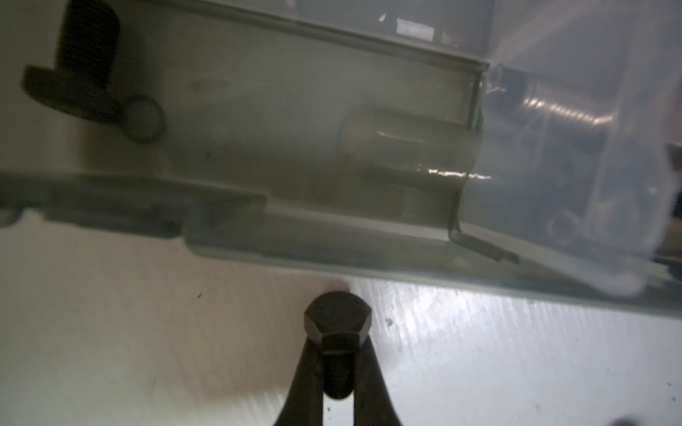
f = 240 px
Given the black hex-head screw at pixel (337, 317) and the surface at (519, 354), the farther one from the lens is the surface at (519, 354).
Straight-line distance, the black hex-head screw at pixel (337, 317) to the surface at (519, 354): three inches.
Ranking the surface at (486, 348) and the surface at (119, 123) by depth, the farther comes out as the surface at (486, 348).
